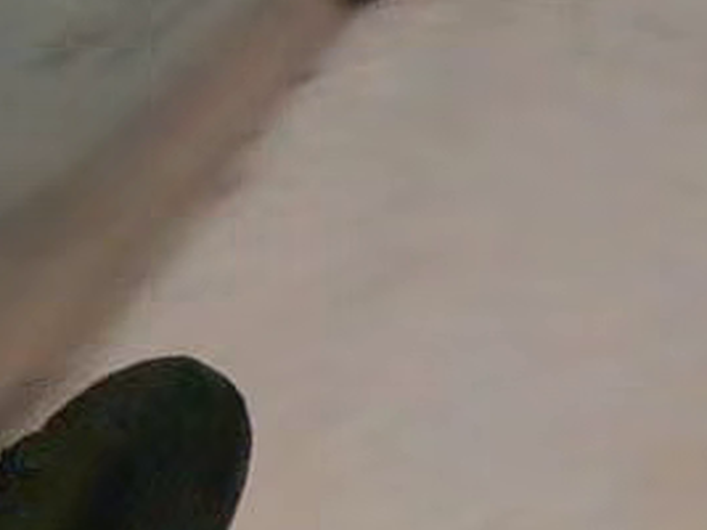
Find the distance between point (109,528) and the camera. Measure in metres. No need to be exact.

0.07 m

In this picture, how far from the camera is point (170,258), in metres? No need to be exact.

0.67 m

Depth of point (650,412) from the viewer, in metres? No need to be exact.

0.45 m

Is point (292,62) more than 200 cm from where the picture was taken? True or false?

false

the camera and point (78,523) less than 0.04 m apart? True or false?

false

